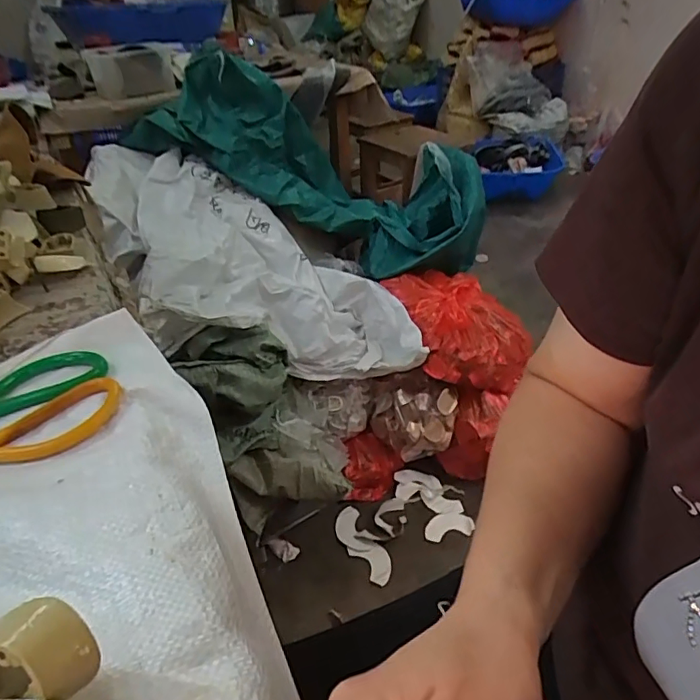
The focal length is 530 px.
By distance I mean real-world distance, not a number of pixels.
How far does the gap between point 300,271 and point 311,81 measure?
670mm

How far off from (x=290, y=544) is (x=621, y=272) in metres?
0.966

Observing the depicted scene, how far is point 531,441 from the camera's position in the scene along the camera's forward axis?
10.86 inches

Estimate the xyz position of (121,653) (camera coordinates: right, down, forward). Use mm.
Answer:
(-102, 136, 235)

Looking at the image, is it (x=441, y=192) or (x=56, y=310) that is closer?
(x=56, y=310)

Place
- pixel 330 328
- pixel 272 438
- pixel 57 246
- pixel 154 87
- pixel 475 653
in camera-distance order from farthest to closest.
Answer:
pixel 154 87 > pixel 330 328 > pixel 272 438 > pixel 57 246 > pixel 475 653

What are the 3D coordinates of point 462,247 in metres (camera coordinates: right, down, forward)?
(0.287, -0.259, 1.335)

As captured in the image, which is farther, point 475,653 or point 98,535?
point 98,535

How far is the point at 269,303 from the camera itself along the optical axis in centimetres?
101.9

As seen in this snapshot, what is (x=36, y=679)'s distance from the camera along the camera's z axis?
0.618ft

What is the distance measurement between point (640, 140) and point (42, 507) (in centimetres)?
35.7

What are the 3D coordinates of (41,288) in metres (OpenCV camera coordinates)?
(-0.309, -0.061, 0.528)

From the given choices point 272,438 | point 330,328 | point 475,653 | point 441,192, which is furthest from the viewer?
point 441,192

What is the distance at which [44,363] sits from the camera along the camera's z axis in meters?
0.409

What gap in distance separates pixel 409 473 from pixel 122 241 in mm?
775

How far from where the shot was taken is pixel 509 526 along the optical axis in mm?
245

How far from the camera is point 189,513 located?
12.37 inches

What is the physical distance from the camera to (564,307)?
0.987 feet

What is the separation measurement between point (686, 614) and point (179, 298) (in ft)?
2.583

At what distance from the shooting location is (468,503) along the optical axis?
1147 mm

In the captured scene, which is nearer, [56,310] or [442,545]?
[56,310]

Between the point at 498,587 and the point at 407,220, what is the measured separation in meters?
1.231

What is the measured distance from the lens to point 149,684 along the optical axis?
0.224m
